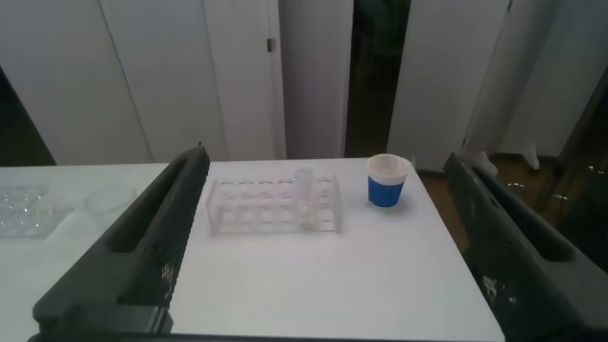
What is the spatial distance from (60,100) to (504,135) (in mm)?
2352

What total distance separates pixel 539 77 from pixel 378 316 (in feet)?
6.077

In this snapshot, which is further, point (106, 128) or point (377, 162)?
point (106, 128)

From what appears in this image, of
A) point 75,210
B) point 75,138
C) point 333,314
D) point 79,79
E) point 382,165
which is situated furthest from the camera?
point 75,138

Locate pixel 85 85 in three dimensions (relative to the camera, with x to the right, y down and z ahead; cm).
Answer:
(-94.1, -36.8, 132.3)

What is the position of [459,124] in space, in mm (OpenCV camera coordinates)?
(810, -244, 1623)

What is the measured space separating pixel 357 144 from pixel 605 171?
125.0 centimetres

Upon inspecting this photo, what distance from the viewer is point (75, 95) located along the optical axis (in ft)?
4.348

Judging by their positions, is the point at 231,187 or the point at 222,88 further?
the point at 222,88

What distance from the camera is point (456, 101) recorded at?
156.2 cm

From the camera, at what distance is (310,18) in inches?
45.87

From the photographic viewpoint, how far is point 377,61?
8.176 feet

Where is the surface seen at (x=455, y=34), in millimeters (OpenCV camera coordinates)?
(671, -605, 1387)

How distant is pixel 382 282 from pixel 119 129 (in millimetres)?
1465

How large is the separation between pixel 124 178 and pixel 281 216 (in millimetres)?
408

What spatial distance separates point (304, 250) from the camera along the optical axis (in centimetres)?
53.8

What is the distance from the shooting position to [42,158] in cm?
236.7

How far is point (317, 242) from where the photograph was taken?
55.2cm

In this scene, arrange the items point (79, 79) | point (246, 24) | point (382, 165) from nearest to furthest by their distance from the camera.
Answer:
point (382, 165) → point (246, 24) → point (79, 79)

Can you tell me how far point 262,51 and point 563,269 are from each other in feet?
3.648

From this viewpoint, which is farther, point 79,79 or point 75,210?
point 79,79

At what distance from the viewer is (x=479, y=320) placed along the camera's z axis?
433 mm

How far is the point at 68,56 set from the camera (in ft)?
4.073
